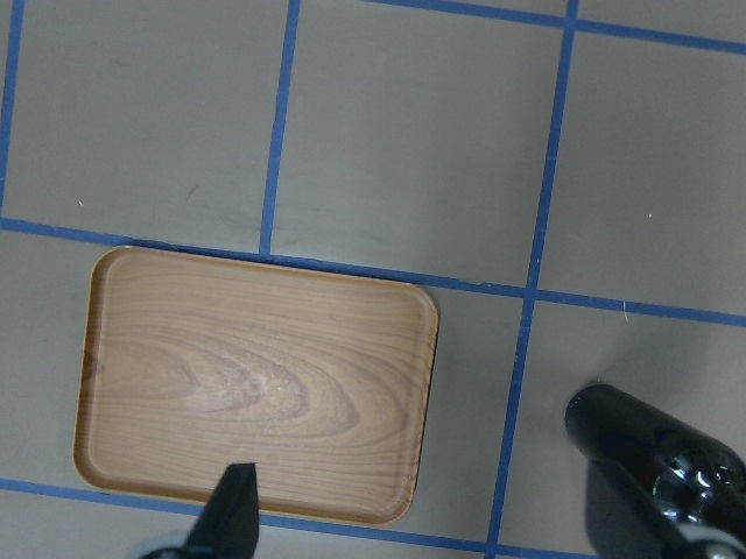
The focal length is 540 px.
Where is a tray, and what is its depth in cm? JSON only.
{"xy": [222, 361], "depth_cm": 48.8}
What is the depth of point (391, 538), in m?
0.50
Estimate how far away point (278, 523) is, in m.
0.50
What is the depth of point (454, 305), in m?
0.49
